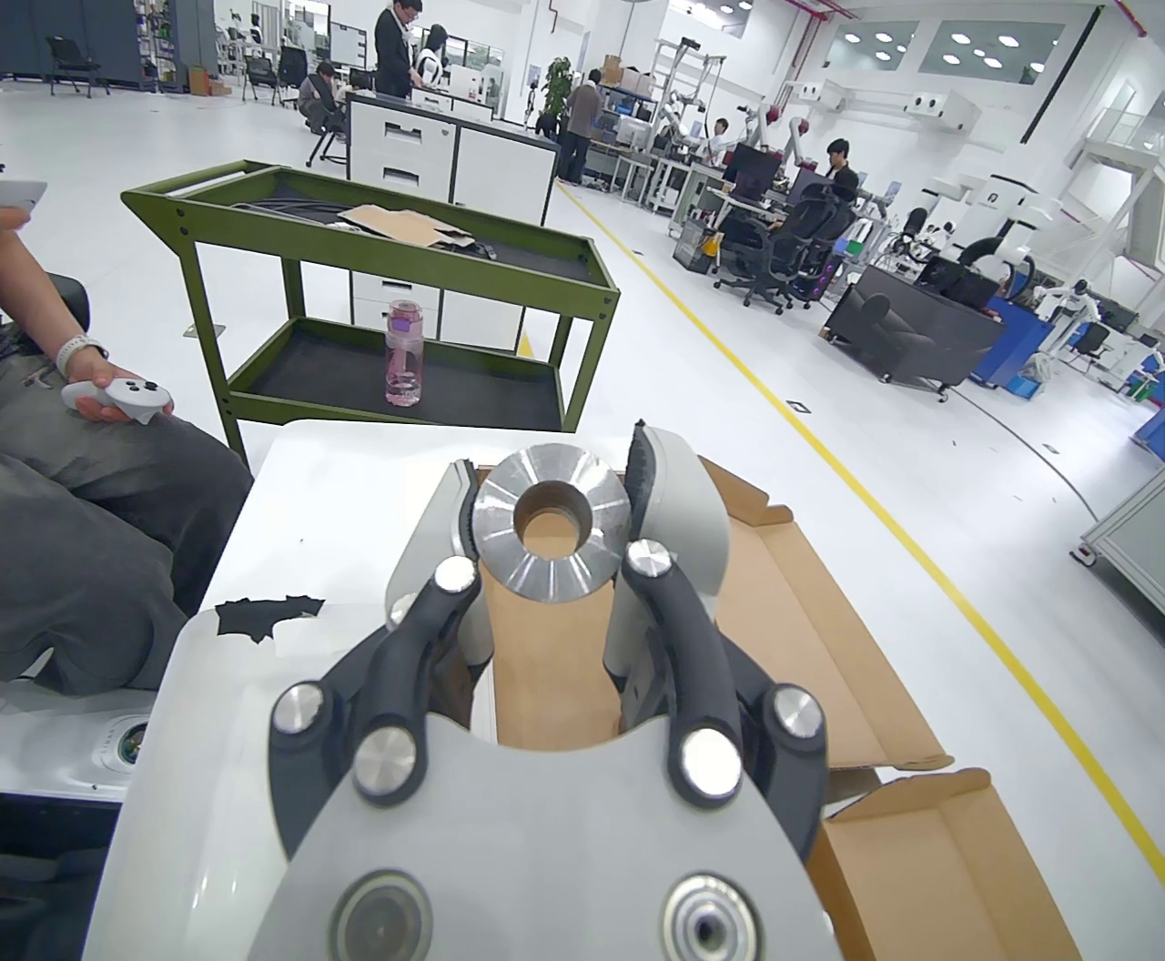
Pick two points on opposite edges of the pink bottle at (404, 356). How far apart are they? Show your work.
Real span ≈ 22.4 cm
Edges: (404, 300), (404, 406)
Apparent span = 406 − 300 = 106 px
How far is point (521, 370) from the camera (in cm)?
113.6
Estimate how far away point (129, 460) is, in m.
0.540
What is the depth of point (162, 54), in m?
4.115
